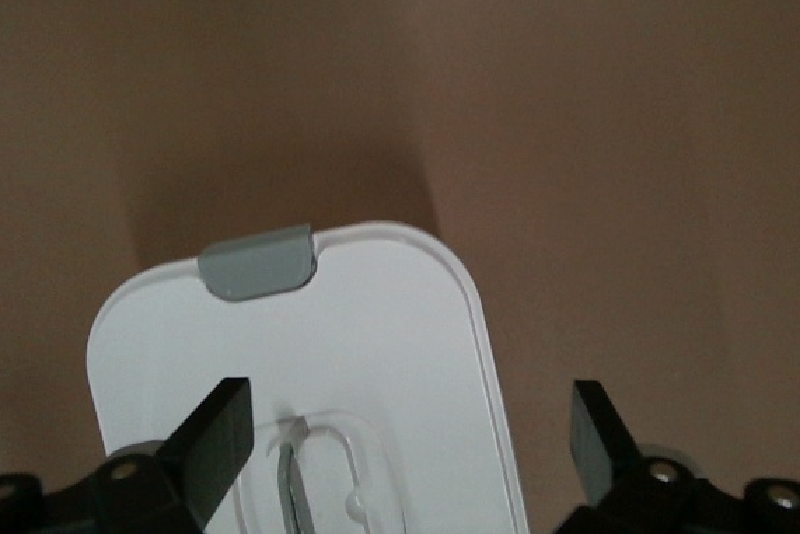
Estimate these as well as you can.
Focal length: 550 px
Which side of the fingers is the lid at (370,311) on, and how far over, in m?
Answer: Something like 0.033 m to the left.
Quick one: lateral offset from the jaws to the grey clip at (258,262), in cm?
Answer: Approximately 9.4 cm to the left.
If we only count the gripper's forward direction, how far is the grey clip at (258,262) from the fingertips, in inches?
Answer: The grey clip at (258,262): 5.5 in.
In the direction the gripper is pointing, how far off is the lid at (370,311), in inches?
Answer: 5.7 in along the approach axis.
